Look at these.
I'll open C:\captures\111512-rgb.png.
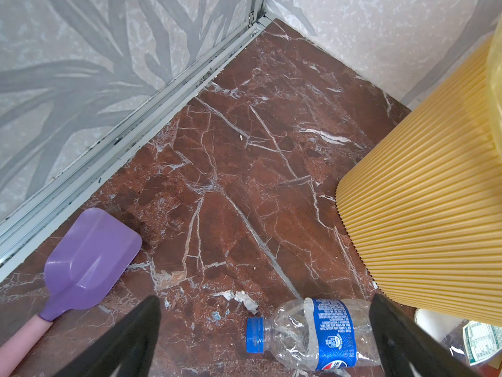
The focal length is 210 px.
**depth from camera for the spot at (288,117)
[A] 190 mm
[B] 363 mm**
B

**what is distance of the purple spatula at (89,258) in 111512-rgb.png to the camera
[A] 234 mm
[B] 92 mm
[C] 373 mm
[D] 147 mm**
A

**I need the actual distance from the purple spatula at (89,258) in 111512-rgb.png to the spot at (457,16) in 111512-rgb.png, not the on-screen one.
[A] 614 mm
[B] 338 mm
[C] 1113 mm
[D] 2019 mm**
A

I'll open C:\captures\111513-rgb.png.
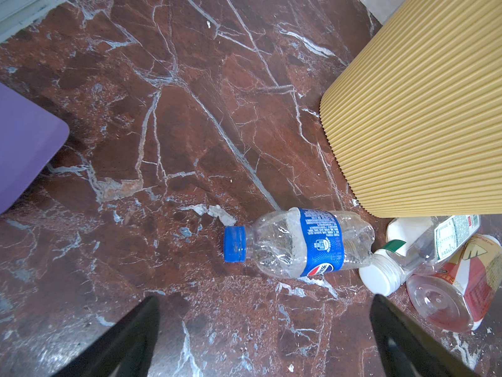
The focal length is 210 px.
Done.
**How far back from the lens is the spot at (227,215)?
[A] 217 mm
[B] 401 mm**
A

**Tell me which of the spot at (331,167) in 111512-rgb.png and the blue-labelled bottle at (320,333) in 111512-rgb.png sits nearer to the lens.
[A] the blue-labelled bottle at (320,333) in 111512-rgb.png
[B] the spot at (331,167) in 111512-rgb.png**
A

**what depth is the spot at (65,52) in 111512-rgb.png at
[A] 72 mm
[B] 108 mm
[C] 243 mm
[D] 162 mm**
C

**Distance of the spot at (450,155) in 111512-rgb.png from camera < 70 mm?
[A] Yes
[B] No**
B

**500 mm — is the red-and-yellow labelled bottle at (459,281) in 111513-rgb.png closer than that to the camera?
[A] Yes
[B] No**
A

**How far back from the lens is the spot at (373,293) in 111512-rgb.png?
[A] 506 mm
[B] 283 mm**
B

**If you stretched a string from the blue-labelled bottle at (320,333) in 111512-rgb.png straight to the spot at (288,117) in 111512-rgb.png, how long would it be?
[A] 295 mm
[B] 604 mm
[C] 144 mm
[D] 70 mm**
A

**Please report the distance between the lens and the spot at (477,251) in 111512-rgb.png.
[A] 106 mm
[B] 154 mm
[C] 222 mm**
B

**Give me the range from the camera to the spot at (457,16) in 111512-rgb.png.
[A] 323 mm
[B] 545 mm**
A

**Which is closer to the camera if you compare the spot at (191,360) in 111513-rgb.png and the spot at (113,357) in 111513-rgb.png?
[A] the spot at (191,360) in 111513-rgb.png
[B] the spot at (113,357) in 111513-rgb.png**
B

